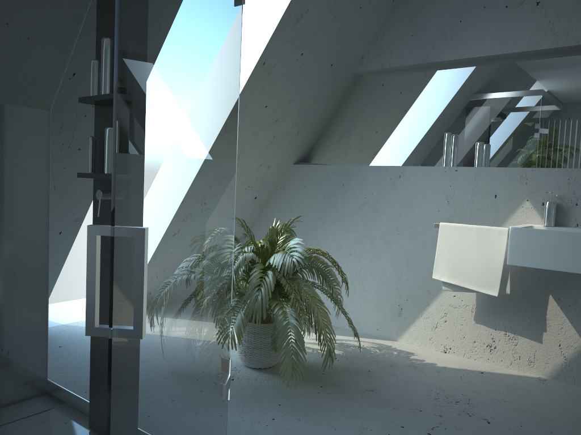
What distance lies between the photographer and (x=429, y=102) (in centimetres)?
346

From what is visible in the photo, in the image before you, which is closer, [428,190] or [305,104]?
[428,190]

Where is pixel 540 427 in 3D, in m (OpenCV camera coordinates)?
(1.15, 0.97, 2.31)

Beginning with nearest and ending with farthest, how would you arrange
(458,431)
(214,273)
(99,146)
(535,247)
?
(214,273) < (99,146) < (458,431) < (535,247)

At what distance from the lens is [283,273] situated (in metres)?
2.98

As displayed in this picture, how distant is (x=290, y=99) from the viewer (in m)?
3.46

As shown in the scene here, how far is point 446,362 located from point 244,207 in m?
1.89

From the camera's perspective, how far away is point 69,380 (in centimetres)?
233

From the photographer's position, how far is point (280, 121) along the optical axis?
356cm

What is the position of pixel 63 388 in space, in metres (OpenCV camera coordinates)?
(-1.07, 0.81, 2.36)

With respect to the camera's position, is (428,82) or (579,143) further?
(428,82)

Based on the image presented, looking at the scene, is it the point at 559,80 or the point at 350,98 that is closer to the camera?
the point at 559,80

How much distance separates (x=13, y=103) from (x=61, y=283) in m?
0.84

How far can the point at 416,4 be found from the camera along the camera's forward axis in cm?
338

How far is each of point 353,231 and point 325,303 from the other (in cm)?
62

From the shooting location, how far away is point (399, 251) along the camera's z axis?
3.49 meters

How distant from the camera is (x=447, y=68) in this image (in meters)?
3.38

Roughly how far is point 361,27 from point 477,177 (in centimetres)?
128

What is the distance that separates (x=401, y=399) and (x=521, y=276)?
1100mm

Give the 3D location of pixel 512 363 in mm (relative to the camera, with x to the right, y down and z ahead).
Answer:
(1347, 888, 3059)

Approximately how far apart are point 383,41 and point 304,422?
8.45ft

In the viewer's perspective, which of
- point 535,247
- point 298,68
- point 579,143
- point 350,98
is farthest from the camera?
point 350,98

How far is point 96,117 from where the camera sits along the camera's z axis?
79.9 inches
